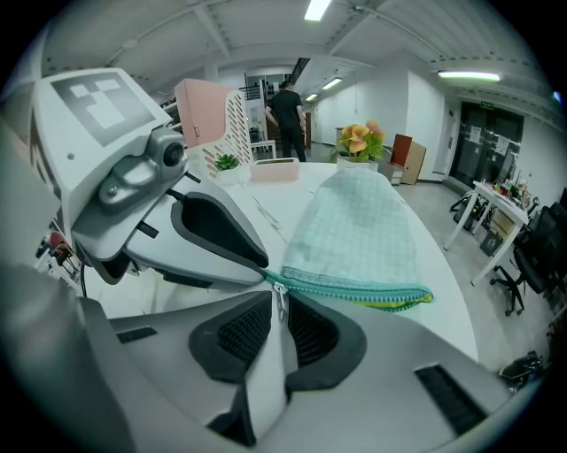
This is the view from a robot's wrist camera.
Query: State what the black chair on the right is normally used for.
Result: Sitting on
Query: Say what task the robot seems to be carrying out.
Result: Working a pouch's zipper
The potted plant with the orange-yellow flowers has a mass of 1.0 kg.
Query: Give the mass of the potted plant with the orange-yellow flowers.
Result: The potted plant has a mass of 1.0 kg.
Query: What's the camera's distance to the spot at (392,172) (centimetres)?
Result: 198.8 centimeters
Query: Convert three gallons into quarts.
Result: 12 quarts
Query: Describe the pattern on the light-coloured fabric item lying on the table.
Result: A checked pattern
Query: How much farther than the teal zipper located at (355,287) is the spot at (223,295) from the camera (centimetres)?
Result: 2.6 centimeters
